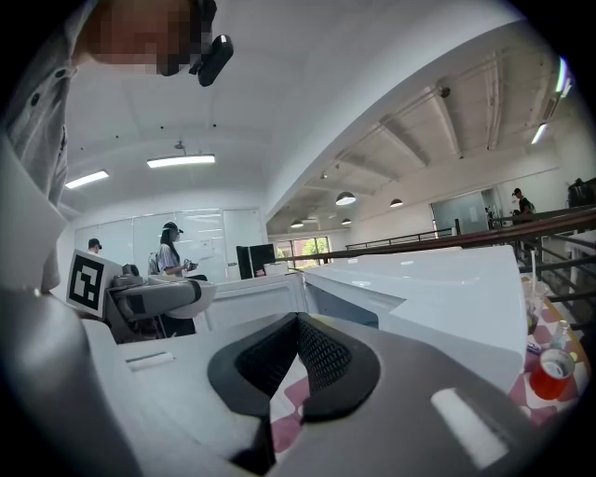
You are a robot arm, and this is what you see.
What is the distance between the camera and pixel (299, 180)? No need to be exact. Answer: 206 centimetres.
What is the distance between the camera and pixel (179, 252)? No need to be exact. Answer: 262 centimetres.
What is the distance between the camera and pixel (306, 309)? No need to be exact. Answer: 41 centimetres.
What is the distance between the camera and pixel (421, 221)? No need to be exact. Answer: 434 centimetres.
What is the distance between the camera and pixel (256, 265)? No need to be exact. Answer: 188 centimetres.
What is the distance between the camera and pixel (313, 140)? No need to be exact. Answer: 154 centimetres.
